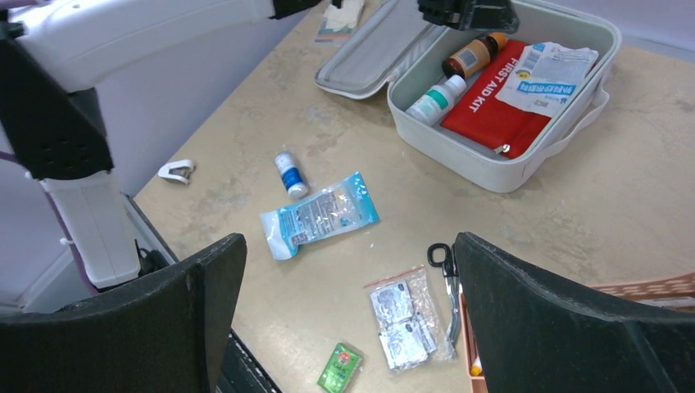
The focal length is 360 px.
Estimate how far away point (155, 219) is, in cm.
68.8
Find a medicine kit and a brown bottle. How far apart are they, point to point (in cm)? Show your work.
Medicine kit: pixel (394, 52), depth ≈ 54.1 cm
Brown bottle: pixel (479, 52), depth ≈ 54.3 cm
Difference across the image ≈ 13.0 cm
Depth difference = 54.3 - 54.1 = 0.2 cm
Straight-line distance = √(difference across the image² + depth difference²) = √(13.0² + 0.2²) = 13.0 cm
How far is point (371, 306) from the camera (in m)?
0.487
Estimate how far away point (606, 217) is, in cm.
43.9
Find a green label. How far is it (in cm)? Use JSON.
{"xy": [433, 93], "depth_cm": 53.4}
